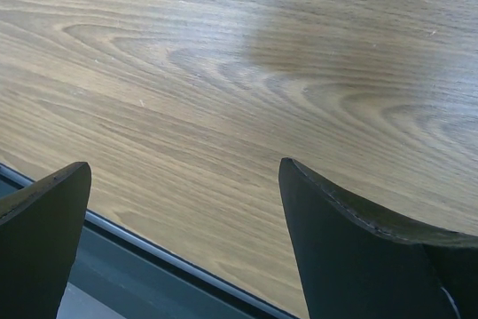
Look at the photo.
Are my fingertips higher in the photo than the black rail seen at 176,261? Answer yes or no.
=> Yes
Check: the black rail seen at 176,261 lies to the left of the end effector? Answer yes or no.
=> Yes
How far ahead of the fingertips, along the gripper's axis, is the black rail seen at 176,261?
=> Roughly 2.6 cm
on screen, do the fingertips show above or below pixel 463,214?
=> Above
